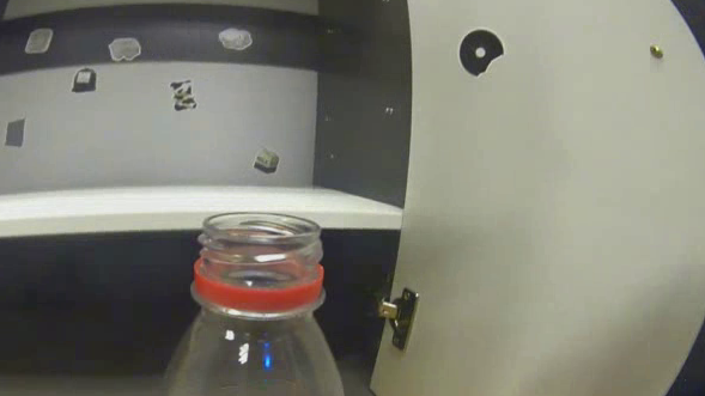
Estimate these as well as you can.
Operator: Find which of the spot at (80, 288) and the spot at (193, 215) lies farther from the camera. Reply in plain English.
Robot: The spot at (80, 288) is farther.
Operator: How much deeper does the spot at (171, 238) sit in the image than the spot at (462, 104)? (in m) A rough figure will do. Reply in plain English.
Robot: I'd say 0.19 m.
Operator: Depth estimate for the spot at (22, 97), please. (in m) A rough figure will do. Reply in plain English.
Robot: 0.38 m from the camera.
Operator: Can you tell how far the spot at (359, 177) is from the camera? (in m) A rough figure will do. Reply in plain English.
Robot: It's about 0.45 m away.
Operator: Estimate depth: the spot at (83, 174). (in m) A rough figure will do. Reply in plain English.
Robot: Around 0.43 m.
